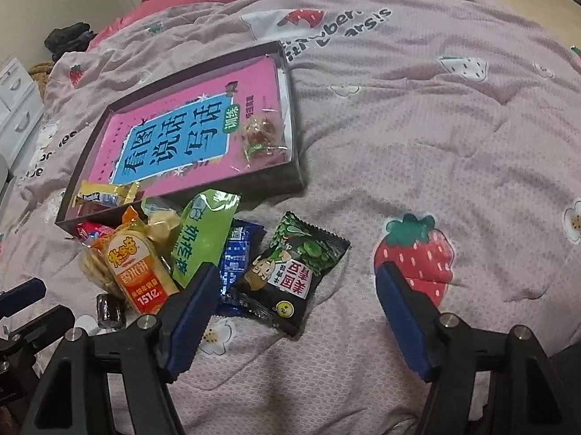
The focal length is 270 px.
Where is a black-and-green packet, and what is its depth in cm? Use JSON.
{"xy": [277, 287], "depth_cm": 16.0}
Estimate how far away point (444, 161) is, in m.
0.191
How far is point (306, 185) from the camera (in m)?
0.222
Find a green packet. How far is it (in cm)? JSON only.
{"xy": [205, 221], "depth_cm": 18.8}
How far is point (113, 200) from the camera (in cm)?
23.3
